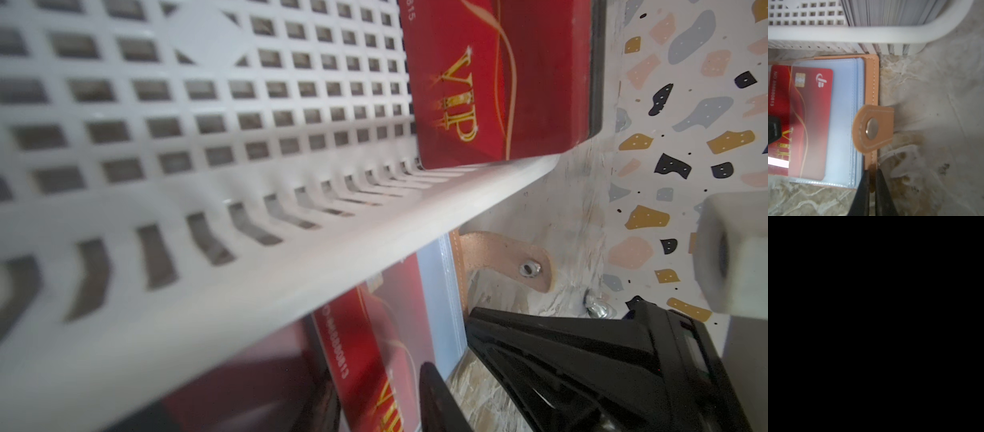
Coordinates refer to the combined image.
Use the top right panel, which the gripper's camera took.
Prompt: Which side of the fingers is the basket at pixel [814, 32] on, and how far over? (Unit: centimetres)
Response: left 3

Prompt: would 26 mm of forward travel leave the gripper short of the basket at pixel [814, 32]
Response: no

